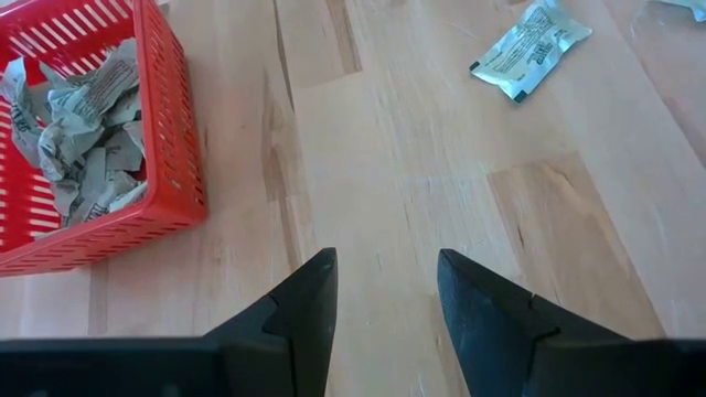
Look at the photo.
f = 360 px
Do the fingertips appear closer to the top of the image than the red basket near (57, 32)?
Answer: No.
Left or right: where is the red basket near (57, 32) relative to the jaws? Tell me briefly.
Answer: Left for the red basket.
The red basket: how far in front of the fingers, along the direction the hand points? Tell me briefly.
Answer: 131 millimetres along the approach axis.
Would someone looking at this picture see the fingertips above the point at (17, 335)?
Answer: Yes.
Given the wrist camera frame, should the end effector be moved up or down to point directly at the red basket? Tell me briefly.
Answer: The gripper should go up.
